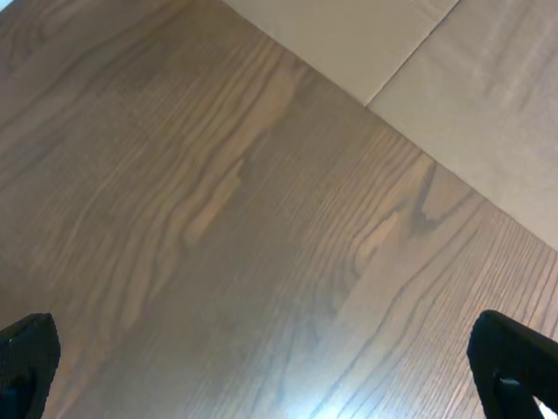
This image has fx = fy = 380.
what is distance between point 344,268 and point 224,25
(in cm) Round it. 34 cm
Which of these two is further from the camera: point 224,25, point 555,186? Point 224,25
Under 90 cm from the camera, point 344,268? Yes
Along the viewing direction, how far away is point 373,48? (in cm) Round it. 40 cm
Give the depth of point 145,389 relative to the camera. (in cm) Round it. 39 cm
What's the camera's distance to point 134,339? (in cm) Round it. 40 cm
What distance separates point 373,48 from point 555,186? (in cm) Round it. 25 cm
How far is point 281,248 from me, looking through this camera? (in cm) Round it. 44 cm
